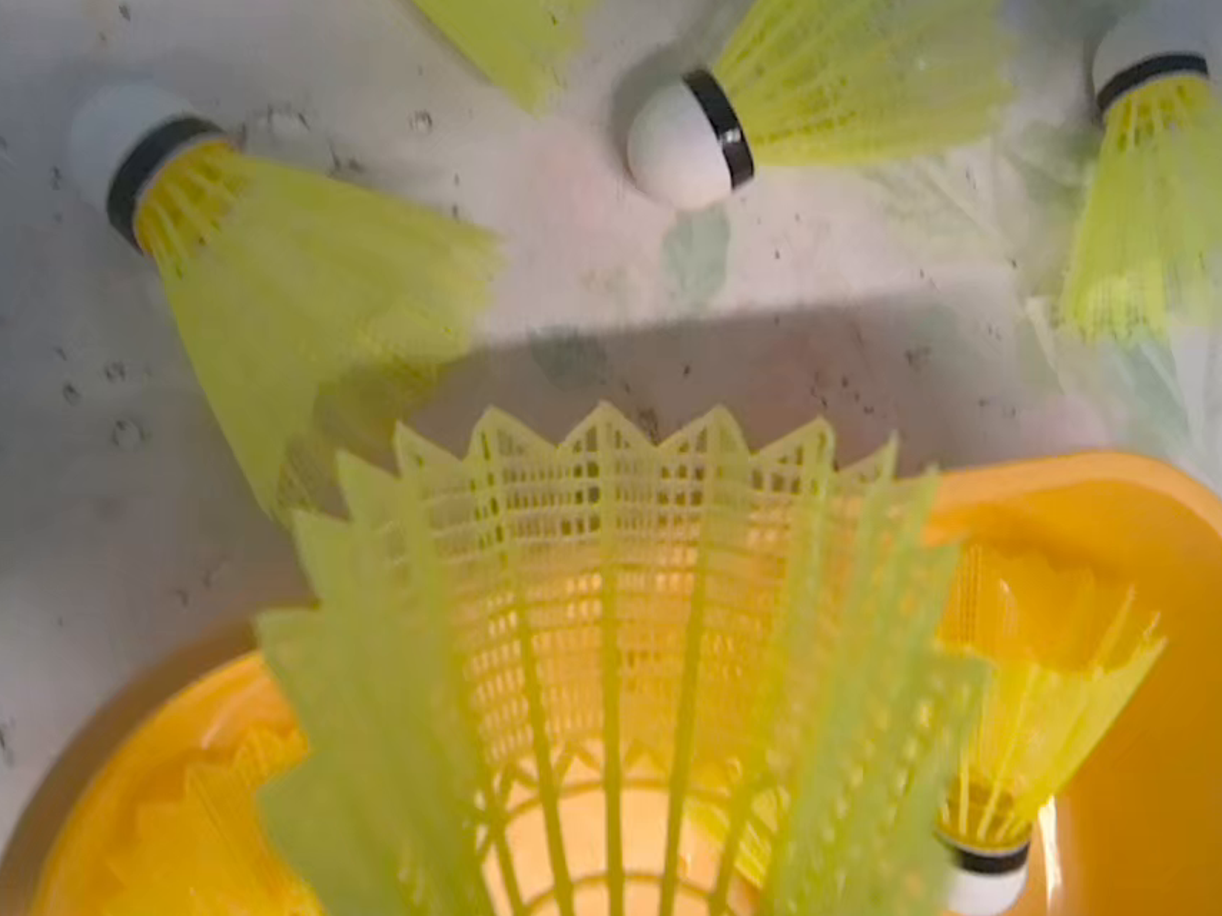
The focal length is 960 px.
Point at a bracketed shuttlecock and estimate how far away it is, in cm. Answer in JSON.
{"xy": [862, 66], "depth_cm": 20.4}
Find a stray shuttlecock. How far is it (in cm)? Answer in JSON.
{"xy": [1062, 631], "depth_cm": 21.1}
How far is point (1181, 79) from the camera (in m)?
0.247
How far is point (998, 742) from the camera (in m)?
0.205
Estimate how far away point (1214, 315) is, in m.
0.283
